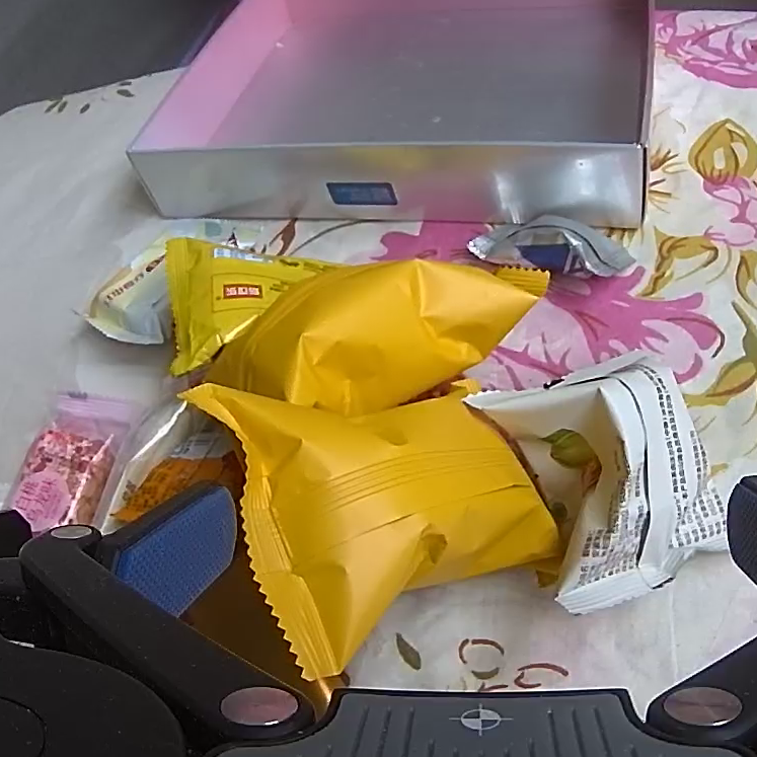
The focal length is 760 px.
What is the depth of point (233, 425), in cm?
17.0
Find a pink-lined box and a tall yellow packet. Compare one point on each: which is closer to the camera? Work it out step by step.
Pink-lined box: at (428, 85), depth ~ 41.2 cm
Tall yellow packet: at (355, 341), depth ~ 22.5 cm
Depths: 22.5 < 41.2
Closer to the camera: tall yellow packet
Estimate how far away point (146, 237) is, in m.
0.373
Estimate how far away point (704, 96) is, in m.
0.381
